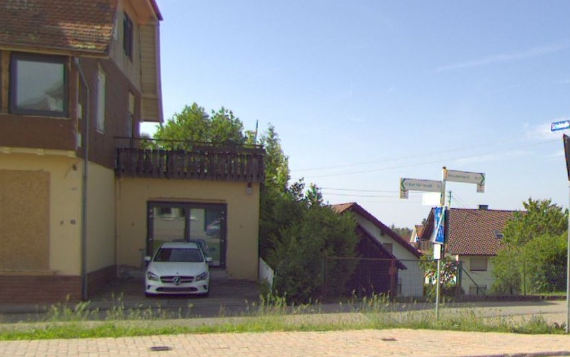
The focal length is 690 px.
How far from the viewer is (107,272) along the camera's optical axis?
24233 mm

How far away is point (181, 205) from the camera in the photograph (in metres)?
26.2

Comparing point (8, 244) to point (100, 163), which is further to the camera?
point (100, 163)

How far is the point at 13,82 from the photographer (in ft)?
66.9

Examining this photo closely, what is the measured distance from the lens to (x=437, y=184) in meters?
12.2

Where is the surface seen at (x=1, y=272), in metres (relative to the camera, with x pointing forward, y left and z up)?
(20.53, 7.53, -2.54)

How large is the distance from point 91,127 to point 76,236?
11.4 feet

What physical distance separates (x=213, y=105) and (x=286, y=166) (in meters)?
16.3

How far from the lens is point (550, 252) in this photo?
38.0 meters

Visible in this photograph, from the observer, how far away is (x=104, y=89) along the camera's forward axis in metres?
24.2

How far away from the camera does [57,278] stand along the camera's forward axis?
67.7ft

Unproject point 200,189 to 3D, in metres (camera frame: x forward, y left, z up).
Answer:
(26.22, 2.94, -0.42)

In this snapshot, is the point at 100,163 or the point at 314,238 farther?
the point at 100,163

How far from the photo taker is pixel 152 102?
32093 mm

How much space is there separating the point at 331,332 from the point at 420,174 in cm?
427

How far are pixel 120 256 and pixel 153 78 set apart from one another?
8793mm

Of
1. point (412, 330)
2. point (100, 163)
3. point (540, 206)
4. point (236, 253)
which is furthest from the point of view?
point (540, 206)

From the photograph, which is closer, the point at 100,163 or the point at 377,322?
the point at 377,322

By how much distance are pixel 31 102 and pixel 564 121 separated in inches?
573

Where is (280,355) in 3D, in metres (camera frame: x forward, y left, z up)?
(7.35, 0.04, -1.80)

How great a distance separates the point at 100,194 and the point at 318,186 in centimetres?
725

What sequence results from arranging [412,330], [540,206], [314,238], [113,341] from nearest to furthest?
[113,341]
[412,330]
[314,238]
[540,206]

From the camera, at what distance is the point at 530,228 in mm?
48393
